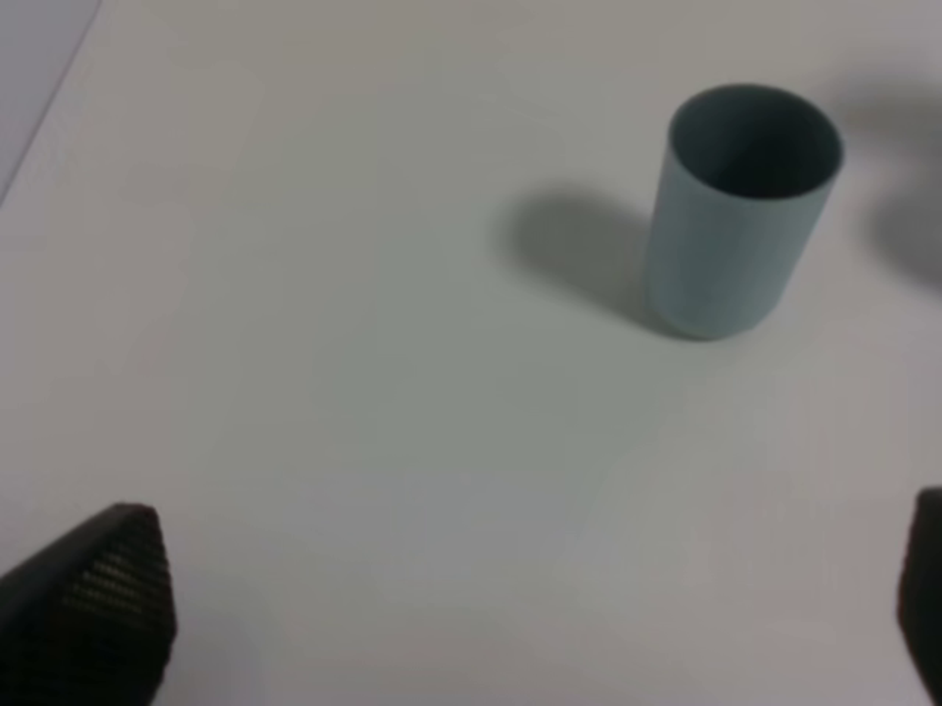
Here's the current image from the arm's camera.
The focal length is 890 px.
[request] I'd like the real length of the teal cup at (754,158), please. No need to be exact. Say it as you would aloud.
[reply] Eleven centimetres.
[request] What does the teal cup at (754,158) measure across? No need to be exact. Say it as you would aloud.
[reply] Six centimetres.
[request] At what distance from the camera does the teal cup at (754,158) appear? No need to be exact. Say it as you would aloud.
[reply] Thirty-nine centimetres.
